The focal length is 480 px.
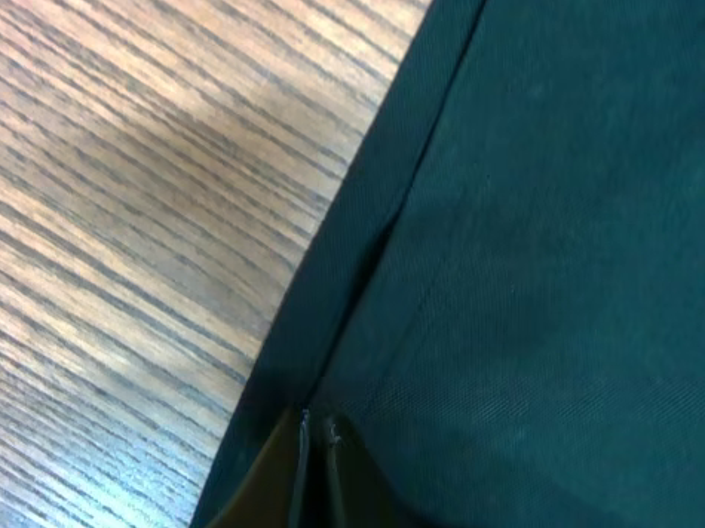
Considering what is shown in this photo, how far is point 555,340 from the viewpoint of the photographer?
131 millimetres

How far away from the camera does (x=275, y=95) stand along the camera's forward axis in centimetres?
12.5

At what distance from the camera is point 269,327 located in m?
0.125

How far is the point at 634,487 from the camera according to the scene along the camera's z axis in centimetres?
13.4

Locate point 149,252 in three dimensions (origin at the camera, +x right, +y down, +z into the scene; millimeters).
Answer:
(-53, -3, 122)

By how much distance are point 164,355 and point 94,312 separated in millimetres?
21

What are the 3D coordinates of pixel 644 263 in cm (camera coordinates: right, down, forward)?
(7.8, 0.0, 13.3)

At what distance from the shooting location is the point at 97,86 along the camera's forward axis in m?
0.120

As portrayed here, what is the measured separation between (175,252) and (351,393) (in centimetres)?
5.9

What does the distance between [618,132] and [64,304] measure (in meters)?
0.152

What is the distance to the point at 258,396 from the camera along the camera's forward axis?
0.124 meters

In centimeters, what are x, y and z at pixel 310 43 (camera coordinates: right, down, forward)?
(-1.1, -5.8, 12.6)

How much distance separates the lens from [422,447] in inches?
5.06

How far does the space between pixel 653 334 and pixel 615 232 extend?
0.029m

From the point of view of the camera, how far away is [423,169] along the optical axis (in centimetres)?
12.7

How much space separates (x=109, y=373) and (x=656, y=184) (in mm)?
153

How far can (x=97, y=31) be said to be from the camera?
120mm
